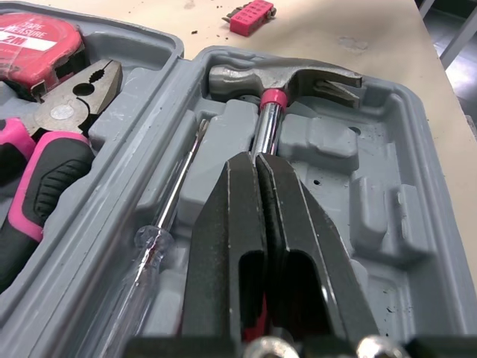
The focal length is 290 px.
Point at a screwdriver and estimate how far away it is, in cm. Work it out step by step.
Location: (154, 240)
Edges: (136, 232), (171, 245)
Size in the image = √((171 - 136)² + (245 - 232)²) = 37 px
Physical size ≈ 1.3 cm
Depth = focal length · physical size / size in the image = 290 · 1.3 / 37 = 10.2 cm
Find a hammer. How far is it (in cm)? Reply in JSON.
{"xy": [279, 81], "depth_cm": 14.5}
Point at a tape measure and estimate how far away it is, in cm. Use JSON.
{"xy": [42, 48], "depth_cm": 14.6}
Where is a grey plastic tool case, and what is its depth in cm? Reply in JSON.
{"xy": [367, 162], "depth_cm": 13.3}
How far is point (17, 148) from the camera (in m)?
0.110
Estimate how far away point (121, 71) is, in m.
0.152
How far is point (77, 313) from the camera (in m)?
0.078
